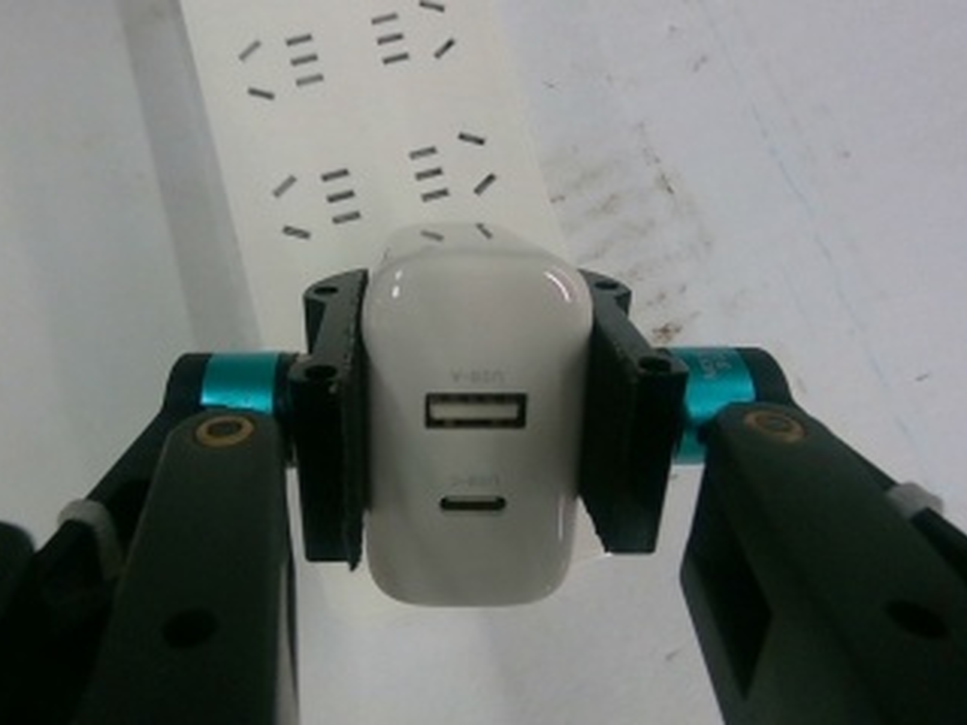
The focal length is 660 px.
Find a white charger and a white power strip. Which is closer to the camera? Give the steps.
White charger: pixel (475, 303), depth: about 9.4 cm
White power strip: pixel (367, 107), depth: about 18.5 cm
Depths: 9.4 < 18.5
Closer: white charger
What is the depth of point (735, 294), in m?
0.210
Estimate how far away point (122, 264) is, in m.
0.210
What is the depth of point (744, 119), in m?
0.218
